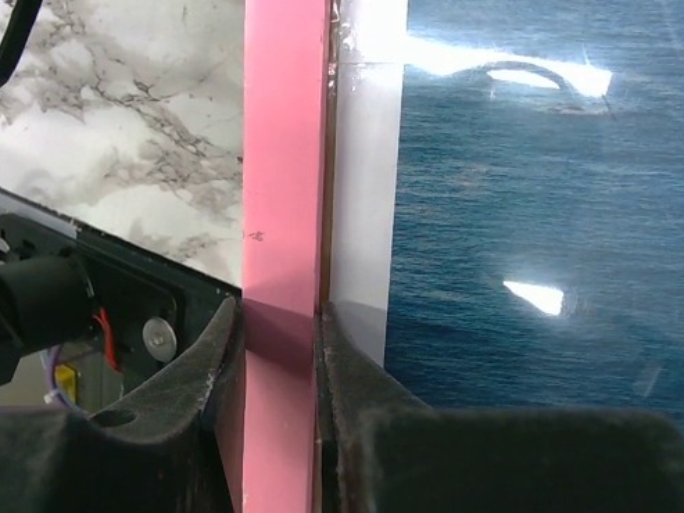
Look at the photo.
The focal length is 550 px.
> Tell me how far into the scene the spot at pixel (475, 90) sits, measured from the camera.
129 mm.
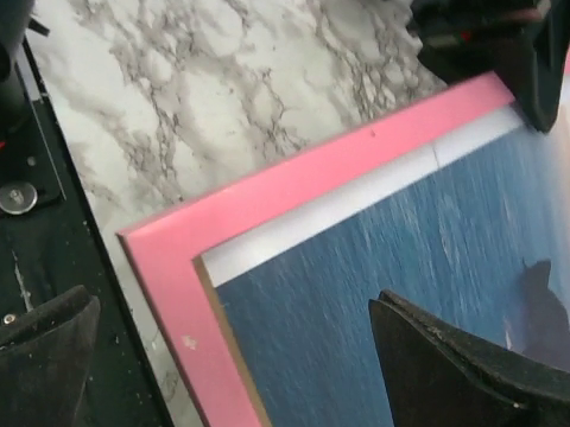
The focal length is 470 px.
> Tell me how far into the scene the spot at pixel (419, 205) sits, measured from the camera.
251 mm.
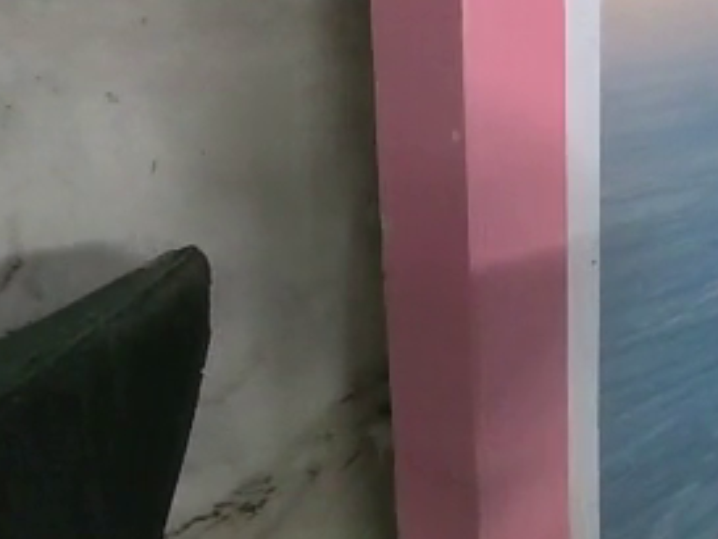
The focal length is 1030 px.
> Tell me how far into the scene the spot at pixel (106, 232) sits, measured from the camera.
162 mm.
